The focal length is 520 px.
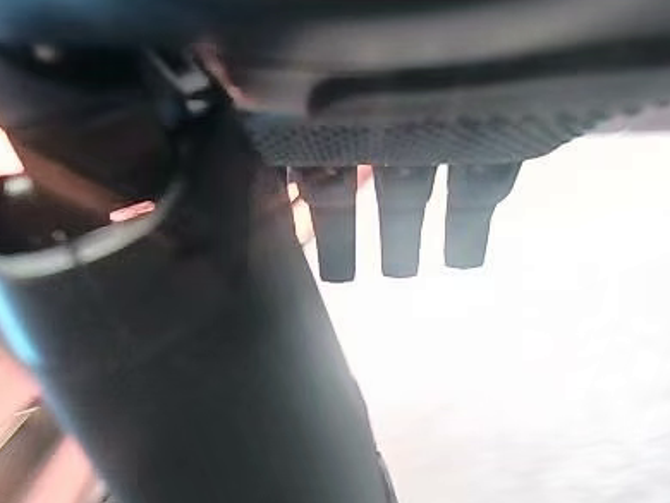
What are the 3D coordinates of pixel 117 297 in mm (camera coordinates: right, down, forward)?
(-22, 5, 53)

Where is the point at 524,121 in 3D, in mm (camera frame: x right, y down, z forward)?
(24, -16, 66)

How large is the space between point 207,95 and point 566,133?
46 millimetres

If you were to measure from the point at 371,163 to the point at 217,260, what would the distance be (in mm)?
39

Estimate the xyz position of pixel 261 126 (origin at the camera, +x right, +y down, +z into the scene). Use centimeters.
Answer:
(-0.9, -1.6, 6.9)

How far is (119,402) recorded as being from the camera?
0.058 m

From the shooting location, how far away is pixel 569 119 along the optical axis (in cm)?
6.4

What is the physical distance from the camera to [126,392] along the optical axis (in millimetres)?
58

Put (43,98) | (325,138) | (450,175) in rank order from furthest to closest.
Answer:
(450,175), (325,138), (43,98)

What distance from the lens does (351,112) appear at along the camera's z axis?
0.064 meters

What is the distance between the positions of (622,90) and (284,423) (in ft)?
0.176

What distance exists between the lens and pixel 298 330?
62mm

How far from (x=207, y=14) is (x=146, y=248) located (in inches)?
0.88

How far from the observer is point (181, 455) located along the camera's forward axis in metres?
0.059

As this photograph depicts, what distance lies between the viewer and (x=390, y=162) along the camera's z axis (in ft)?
0.280

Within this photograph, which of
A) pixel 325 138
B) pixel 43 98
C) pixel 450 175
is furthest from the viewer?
pixel 450 175

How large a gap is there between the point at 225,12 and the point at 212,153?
0.013 metres

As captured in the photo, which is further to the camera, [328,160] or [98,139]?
[328,160]

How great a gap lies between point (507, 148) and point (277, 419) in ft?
0.164

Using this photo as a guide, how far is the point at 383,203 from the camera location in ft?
0.377

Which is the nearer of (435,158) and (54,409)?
(54,409)

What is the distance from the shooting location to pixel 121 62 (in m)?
0.053
